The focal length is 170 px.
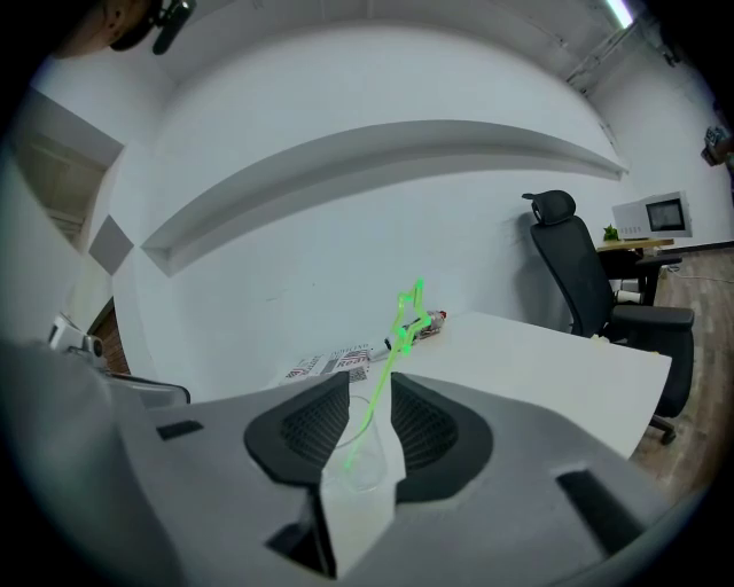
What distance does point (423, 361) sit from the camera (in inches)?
15.94

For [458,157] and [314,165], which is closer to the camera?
[314,165]

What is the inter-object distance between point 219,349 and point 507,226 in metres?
1.421

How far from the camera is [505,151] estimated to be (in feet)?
2.163

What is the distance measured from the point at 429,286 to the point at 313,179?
636mm

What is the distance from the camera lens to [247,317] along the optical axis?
0.615 metres

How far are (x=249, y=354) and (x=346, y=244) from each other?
60.1cm

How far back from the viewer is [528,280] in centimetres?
64.8

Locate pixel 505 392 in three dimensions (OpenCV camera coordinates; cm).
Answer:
(21.6, 16.1, 20.7)

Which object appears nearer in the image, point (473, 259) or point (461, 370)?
point (461, 370)

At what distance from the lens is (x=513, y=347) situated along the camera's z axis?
0.297 meters

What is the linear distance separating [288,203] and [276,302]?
1.310 feet

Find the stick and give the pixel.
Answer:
(396, 345)

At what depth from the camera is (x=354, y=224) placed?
628mm

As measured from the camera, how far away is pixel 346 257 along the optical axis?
2.046ft

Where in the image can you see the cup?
(361, 446)

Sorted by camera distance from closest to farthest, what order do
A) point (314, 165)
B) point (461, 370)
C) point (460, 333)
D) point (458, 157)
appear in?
point (461, 370), point (460, 333), point (314, 165), point (458, 157)

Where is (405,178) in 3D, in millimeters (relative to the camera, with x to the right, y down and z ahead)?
(155, -467, 639)

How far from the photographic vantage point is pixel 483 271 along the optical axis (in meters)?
0.638
